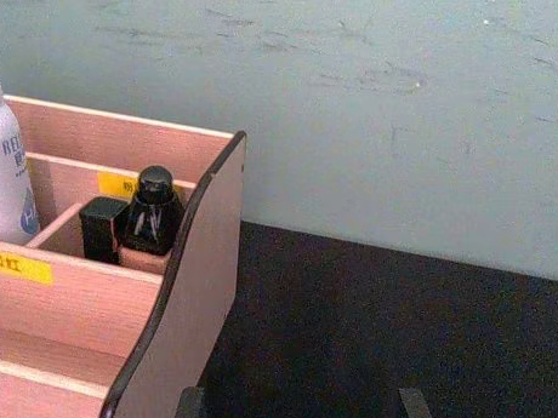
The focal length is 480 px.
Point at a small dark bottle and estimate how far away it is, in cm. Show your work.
Location: (154, 209)
Endpoints: (145, 251), (166, 170)
Span in the image = sqrt((166 - 145)^2 + (251 - 170)^2) = 84 px
Physical span: about 4.2 cm
Depth = focal length * physical span / span in the image = 480 * 4.2 / 84 = 24.0 cm
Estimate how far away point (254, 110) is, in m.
0.421
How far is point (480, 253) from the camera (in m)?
0.458
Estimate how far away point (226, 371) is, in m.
0.321
